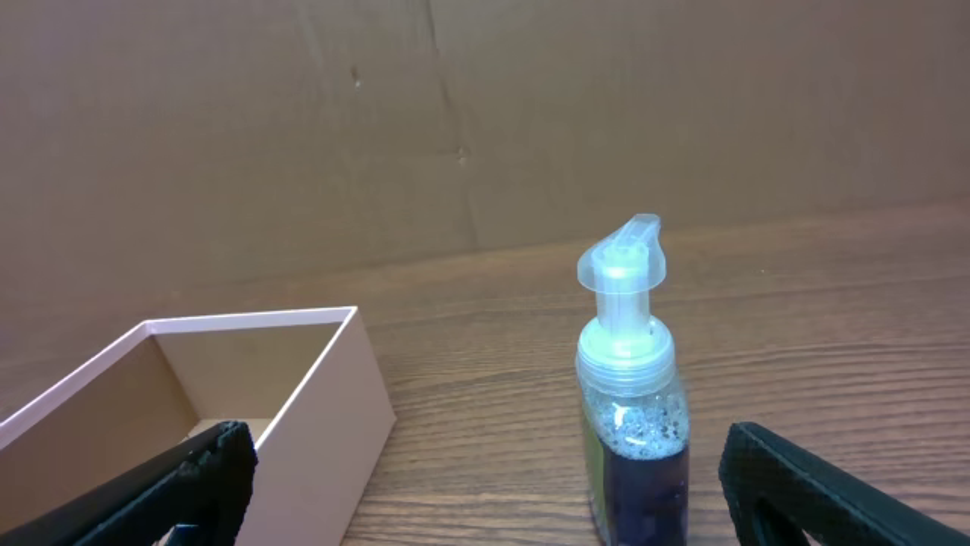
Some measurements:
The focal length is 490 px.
fingertips—the box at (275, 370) distance? Give it in m. Reply in plain English.
The distance separating the box from the fingertips is 0.332 metres.
how far till the fingertips are even with the bottle
Give it in m. Reply in plain English.
Measured along the approach axis, the fingertips are short of the bottle by 0.091 metres.
Is the bottle on the gripper's right or left side? Reply in plain English.
Horizontally, the bottle is offset from the gripper to the right.
